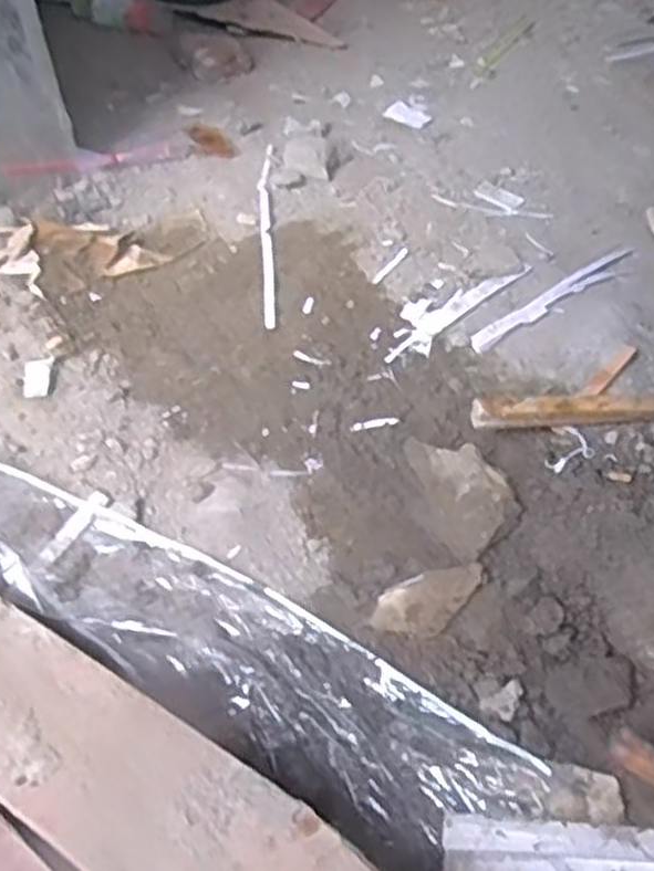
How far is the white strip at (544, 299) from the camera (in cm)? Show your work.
Endpoints: (471, 347), (632, 251)
Actual size: about 22.2 cm
Apparent size = sqrt((632 - 471)^2 + (347 - 251)^2) = 187 px
Focal length: about 850 px
Distance = focal length * actual size / apparent size = 850 * 22.2 / 187 = 100.9 cm
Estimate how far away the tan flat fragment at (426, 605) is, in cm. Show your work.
Endpoints: (369, 624), (483, 573)
Actual size: about 11.5 cm
Apparent size = sqrt((483 - 369)^2 + (624 - 573)^2) = 125 px
Distance = focal length * actual size / apparent size = 850 * 11.5 / 125 = 78.2 cm
